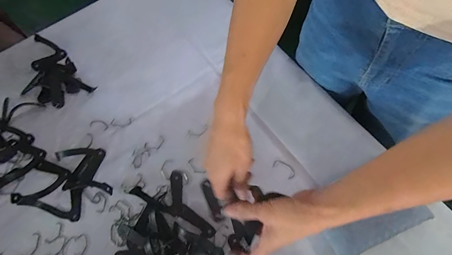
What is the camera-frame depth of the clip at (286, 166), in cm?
47.6
